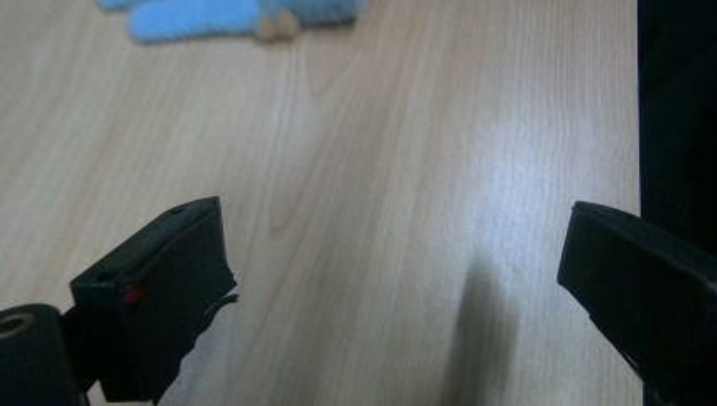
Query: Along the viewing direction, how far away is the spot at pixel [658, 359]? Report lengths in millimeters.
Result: 66 mm
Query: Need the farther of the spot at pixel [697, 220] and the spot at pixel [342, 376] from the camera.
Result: The spot at pixel [697, 220]
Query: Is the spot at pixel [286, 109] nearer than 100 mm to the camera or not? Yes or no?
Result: No
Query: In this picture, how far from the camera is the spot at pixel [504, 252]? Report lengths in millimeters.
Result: 126 mm
